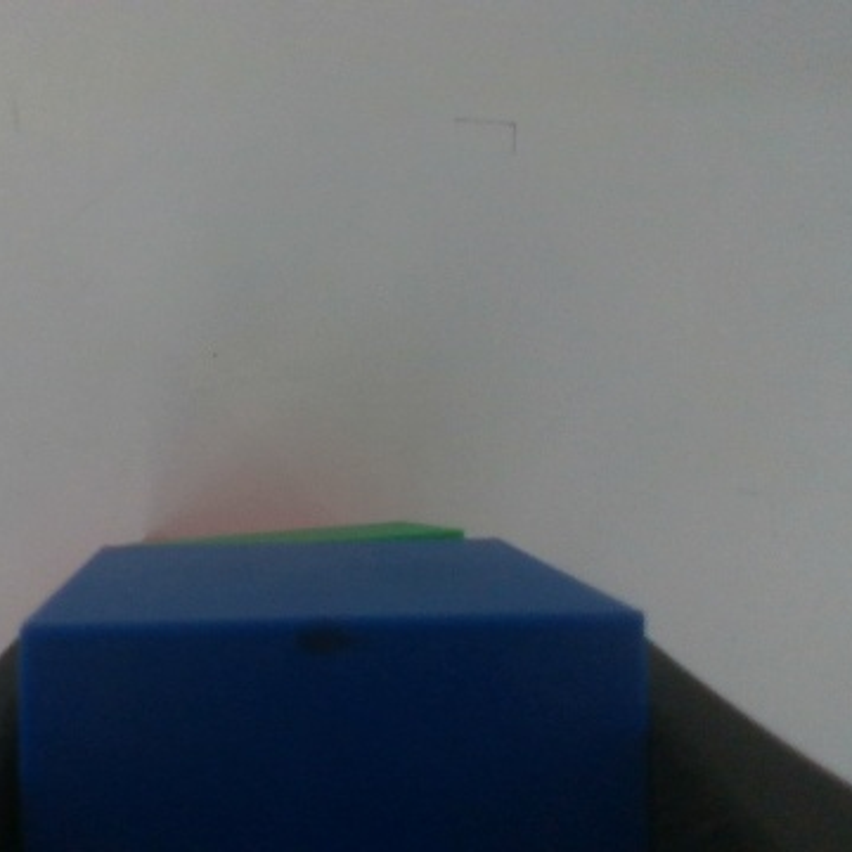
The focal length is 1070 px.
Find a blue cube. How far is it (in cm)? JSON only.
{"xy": [365, 696], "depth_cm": 9.5}
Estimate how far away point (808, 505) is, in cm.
25.8
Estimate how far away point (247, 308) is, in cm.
24.6
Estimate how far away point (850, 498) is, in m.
0.260
